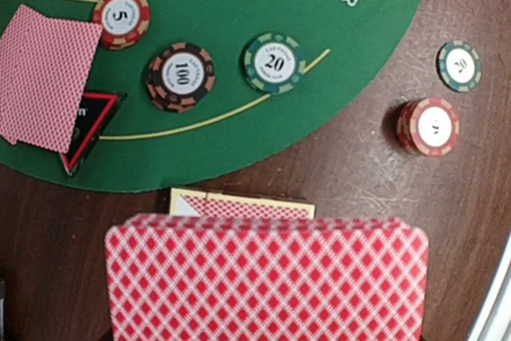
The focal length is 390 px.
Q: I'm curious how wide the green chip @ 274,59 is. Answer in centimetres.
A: Somewhere near 4.0 centimetres.
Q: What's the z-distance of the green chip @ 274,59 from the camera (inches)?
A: The depth is 9.9 inches.
